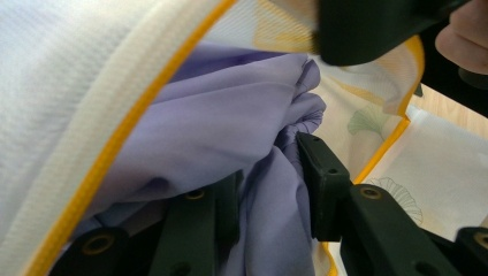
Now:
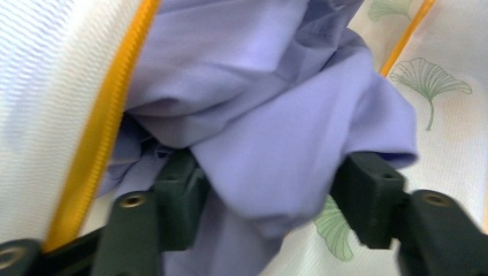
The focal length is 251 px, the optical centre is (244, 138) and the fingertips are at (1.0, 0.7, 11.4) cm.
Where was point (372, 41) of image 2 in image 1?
[346, 154]
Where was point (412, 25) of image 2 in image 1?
[386, 145]
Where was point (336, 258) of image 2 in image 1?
out of view
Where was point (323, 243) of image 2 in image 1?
out of view
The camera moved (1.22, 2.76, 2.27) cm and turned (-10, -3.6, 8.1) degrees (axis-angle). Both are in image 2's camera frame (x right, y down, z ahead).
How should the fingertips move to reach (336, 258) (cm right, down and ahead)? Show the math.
Match in image 1: out of view, so can't triangulate
Depth by eye: about 13.0 cm
Right of the camera = (x - centre x) * depth / focal length = (336 - 244) * 13.0 / 251 = 4.8 cm
Down from the camera = (y - centre y) * depth / focal length = (258 - 138) * 13.0 / 251 = 6.2 cm
Offset = (right, down, depth) - fingertips = (4.8, 6.2, 13.0) - (1.0, 0.7, 11.4) = (3.8, 5.5, 1.6) cm
Would the fingertips close on that exact spot? no
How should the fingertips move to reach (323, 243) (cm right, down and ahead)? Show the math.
Match in image 1: out of view, so can't triangulate
Depth by eye: about 13.3 cm
Right of the camera = (x - centre x) * depth / focal length = (323 - 244) * 13.3 / 251 = 4.2 cm
Down from the camera = (y - centre y) * depth / focal length = (243 - 138) * 13.3 / 251 = 5.6 cm
Offset = (right, down, depth) - fingertips = (4.2, 5.6, 13.3) - (1.0, 0.7, 11.4) = (3.2, 4.9, 1.9) cm
Would the fingertips close on that exact spot? no
